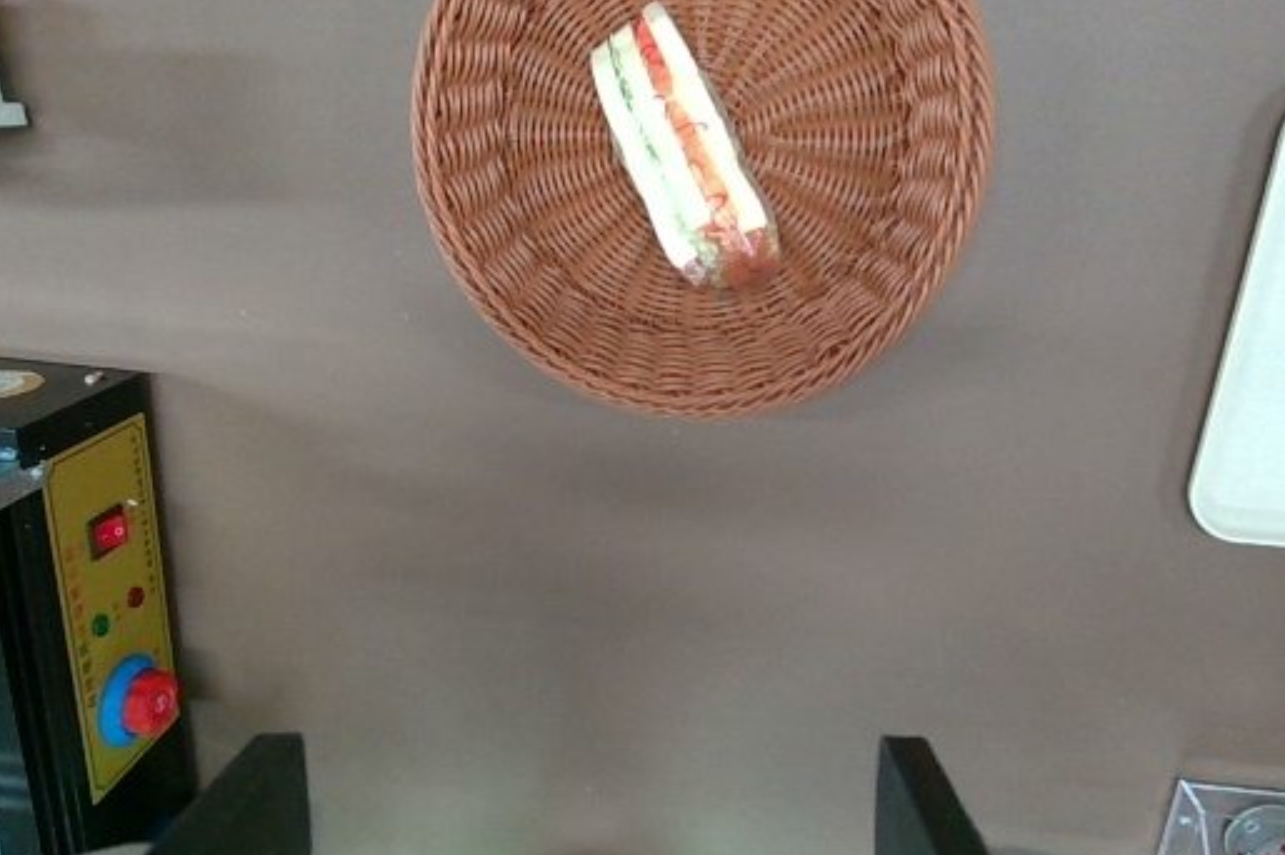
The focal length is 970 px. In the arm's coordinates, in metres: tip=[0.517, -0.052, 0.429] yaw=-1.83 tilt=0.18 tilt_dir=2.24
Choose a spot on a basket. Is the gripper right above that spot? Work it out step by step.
Basket: at (823, 3)
Going straight down, the gripper lands at: (723, 311)
Error right in the image ≈ 0.051 m
Error up in the image ≈ 0.163 m
Image right, in the arm's axes = (cos(yaw), sin(yaw)) = (cos(-1.83), sin(-1.83)) = (-0.256, -0.967)
Image up, in the arm's axes = (-sin(yaw), cos(yaw)) = (0.967, -0.256)
Move = error right × image right + error up × image up = 0.051 × (-0.256, -0.967) + 0.163 × (0.967, -0.256) = (0.145, -0.091) m
New position = tip + move = (0.517, -0.052) + (0.145, -0.091) = (0.662, -0.143) m
Length of the move = √(0.145² + (-0.091)²) = 0.171 m
Lined up (within 0.02 m)? 0.171 ≥ 0.02, so no
